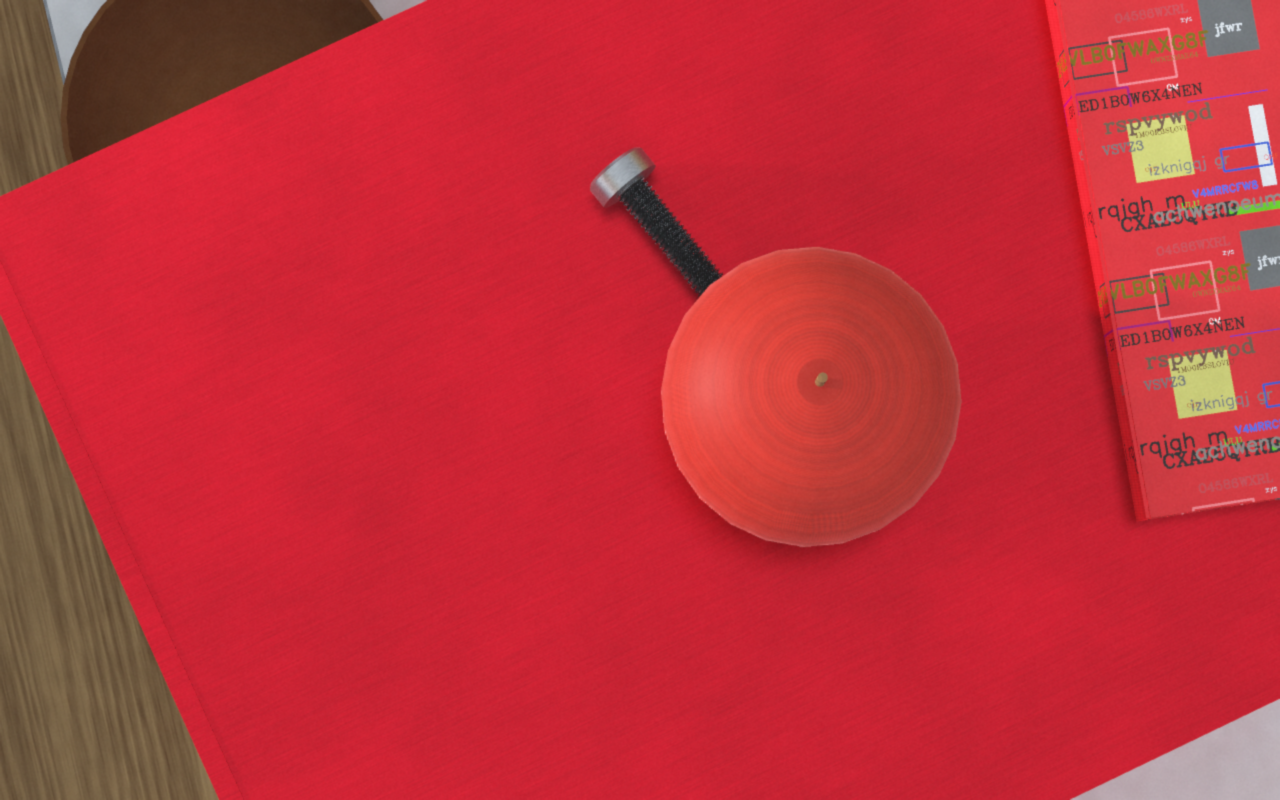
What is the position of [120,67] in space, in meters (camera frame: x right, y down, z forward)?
(-0.259, -0.166, 1.303)

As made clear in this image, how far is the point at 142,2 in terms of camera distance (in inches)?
50.95

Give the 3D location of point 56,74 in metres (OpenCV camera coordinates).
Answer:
(-0.491, -0.274, 2.195)

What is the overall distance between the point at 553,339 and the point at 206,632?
0.422 ft

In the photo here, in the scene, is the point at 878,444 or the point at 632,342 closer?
the point at 878,444

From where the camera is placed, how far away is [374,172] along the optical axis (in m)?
0.751

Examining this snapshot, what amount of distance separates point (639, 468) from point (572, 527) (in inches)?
1.00

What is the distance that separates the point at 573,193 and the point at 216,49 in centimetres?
61.6

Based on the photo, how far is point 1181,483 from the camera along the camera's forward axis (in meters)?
0.727

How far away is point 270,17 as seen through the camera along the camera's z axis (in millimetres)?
1316

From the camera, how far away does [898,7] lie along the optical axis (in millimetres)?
756

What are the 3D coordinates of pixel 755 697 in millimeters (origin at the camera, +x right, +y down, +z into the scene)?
(33, 84, 735)

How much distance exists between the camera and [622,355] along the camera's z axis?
745mm

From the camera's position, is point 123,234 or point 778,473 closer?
point 778,473

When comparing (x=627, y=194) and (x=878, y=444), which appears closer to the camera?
(x=878, y=444)

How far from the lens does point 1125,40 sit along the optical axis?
739 millimetres

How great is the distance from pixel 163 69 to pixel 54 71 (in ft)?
3.023

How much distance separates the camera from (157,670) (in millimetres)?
2144

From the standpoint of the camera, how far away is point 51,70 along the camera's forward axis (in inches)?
86.44

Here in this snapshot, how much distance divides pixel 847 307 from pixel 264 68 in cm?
70.5

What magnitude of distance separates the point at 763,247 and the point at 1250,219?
0.137m
